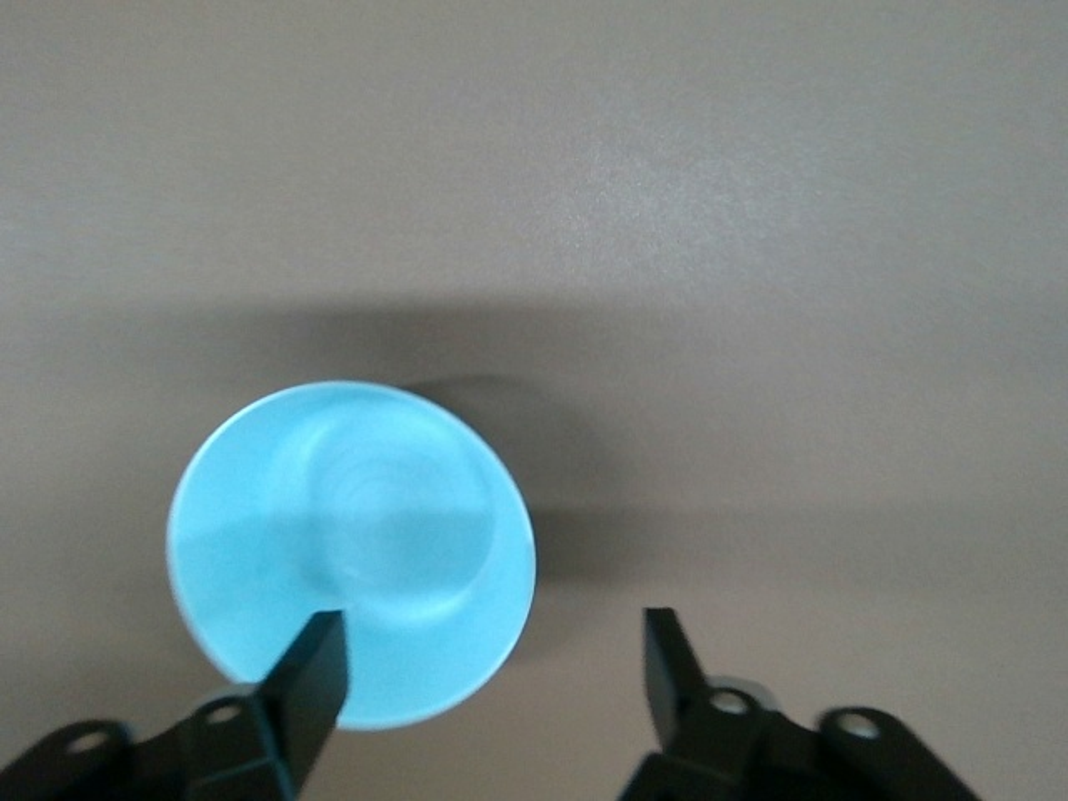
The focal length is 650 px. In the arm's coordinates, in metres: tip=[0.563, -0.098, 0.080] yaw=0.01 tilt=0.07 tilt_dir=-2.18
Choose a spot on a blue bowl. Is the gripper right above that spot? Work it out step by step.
Blue bowl: at (346, 496)
Going straight down, the gripper lands at: (512, 543)
Gap right in the picture ≈ -0.067 m
Gap up in the picture ≈ 0.008 m
Picture right, in the arm's axes = (cos(yaw), sin(yaw)) = (cos(0.01), sin(0.01)) = (1.000, 0.010)
Picture up, in the arm's axes = (-sin(yaw), cos(yaw)) = (-0.010, 1.000)
Move = gap right × picture right + gap up × picture up = -0.067 × (1.000, 0.010) + 0.008 × (-0.010, 1.000) = (-0.067, 0.007) m
Target = tip + move = (0.563, -0.098) + (-0.067, 0.007) = (0.496, -0.091) m
Distance to move = √((-0.067)² + 0.007²) = 0.067 m
Lined up (within 0.02 m)? 0.067 ≥ 0.02, so no
